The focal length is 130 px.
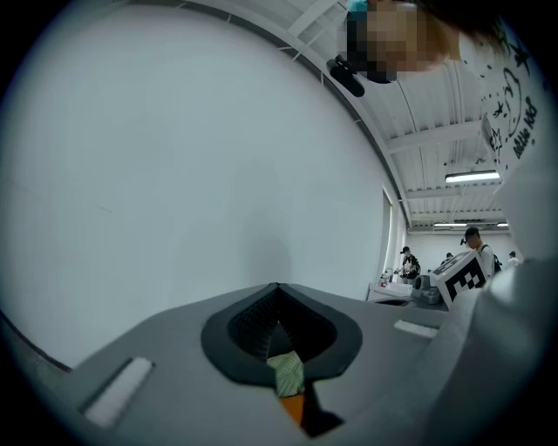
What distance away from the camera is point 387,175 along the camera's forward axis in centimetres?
211.6

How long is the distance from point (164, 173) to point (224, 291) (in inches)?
19.17

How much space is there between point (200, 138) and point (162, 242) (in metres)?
0.406

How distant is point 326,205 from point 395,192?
3115 mm

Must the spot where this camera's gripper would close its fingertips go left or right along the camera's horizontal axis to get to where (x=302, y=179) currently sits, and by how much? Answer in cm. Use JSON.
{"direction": "right", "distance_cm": 11.8}

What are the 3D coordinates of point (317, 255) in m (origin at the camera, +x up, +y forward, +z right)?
(-0.215, 0.772, 0.234)

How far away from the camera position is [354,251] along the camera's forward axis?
1.057 metres

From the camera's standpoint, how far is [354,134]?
1.221 m

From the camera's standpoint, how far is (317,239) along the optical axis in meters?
0.773

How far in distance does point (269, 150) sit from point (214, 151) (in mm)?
263

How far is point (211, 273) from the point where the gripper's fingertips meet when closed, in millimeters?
441

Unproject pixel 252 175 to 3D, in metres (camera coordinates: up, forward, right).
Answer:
(0.196, 0.544, -0.118)

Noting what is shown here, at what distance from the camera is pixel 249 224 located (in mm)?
534

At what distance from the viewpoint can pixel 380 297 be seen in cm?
117.5

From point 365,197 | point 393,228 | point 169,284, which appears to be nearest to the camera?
point 169,284

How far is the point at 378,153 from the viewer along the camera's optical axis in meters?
1.720

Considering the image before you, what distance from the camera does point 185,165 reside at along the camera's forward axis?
1.280 feet

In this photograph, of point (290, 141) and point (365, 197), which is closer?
point (290, 141)

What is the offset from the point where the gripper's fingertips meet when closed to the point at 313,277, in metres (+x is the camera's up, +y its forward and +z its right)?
(-0.293, 0.637, 0.197)

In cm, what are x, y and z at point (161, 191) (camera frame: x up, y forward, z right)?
(9.9, 34.6, -39.5)

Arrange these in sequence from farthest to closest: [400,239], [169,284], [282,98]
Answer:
[400,239] → [282,98] → [169,284]

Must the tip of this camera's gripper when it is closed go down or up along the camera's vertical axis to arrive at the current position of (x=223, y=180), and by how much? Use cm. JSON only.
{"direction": "up", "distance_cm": 20.9}

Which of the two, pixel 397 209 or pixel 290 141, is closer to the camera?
pixel 290 141

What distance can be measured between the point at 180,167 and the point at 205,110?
0.944 feet

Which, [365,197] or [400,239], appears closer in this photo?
[365,197]

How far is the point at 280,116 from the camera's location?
638 millimetres

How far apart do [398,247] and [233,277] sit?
4233 mm
